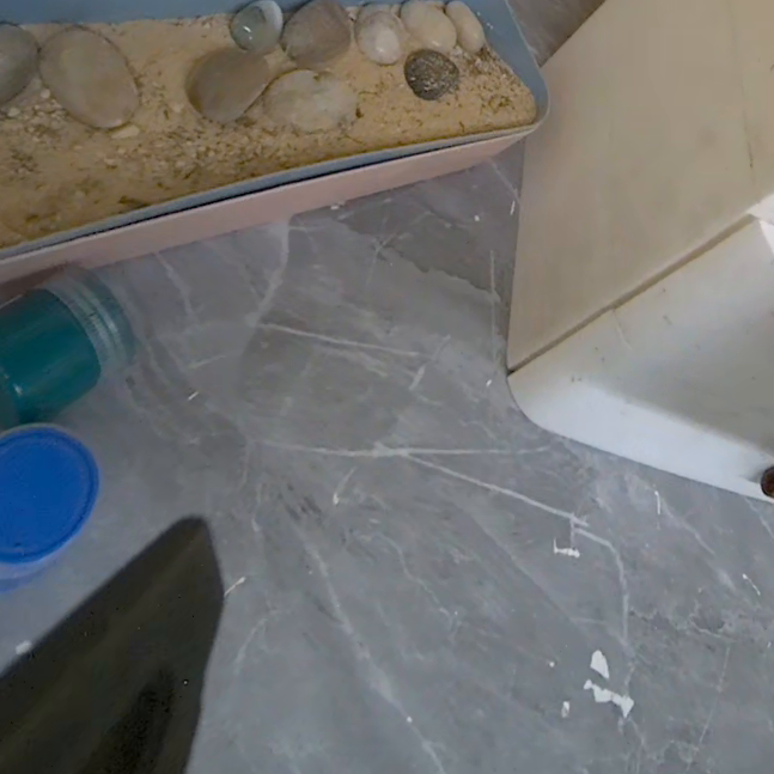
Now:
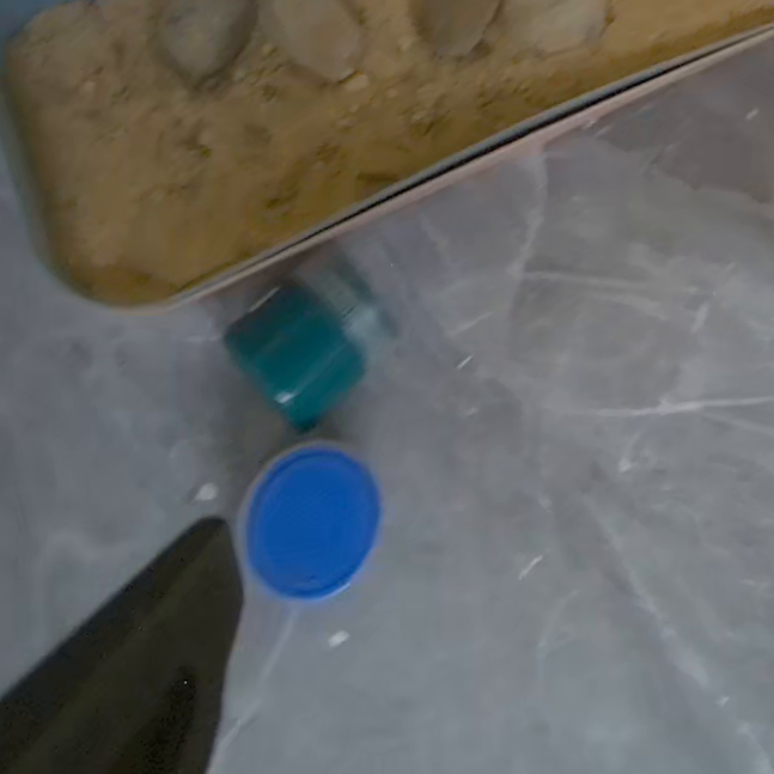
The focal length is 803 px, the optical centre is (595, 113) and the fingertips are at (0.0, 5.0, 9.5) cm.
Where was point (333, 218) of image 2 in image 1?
[90, 227]
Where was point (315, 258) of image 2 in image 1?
[64, 273]
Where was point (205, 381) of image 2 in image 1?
out of view
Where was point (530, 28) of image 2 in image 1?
[290, 108]
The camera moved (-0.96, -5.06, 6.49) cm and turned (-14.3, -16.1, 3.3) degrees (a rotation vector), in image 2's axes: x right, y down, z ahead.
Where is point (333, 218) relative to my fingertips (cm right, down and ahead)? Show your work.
Same point in image 1: (90, 227)
Lens distortion: small
Corrected for the turn = (90, 227) rotated by (14.3, 16.1, -3.3) degrees = (367, 42)
Disparity in y = 42 - 218 = -176 px
Pixels from centre = 42 - 113 = -71 px
Depth = (focal length * move down - pixels from centre * move ahead) / disparity = (803 * (-5.06) - (-71) * 6.49) / (-176) = (-4063.18 - (-460.79)) / (-176) = -3602.39 / (-176) = 20.5 cm
Right of the camera ≈ -6.7 cm
Down from the camera ≈ 2.5 cm
Offset = (right, down, depth) - fingertips = (-6.7, 2.5, 20.5) - (0.0, 5.0, 9.5) = (-6.7, -2.5, 11.0) cm
If I closed now, would that point be between the fingertips? no
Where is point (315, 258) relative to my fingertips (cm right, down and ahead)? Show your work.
Same point in image 1: (64, 273)
Lens distortion: small
Corrected for the turn = (64, 273) rotated by (14.3, 16.1, -3.3) degrees = (354, 82)
Disparity in y = 82 - 258 = -176 px
Pixels from centre = 82 - 113 = -31 px
Depth = (focal length * move down - pixels from centre * move ahead) / disparity = (803 * (-5.06) - (-31) * 6.49) / (-176) = (-4063.18 - (-201.19)) / (-176) = -3861.99 / (-176) = 21.9 cm
Right of the camera ≈ -7.6 cm
Down from the camera ≈ 3.7 cm
Offset = (right, down, depth) - fingertips = (-7.6, 3.7, 21.9) - (0.0, 5.0, 9.5) = (-7.6, -1.3, 12.4) cm
If I closed now, would that point be between the fingertips? no
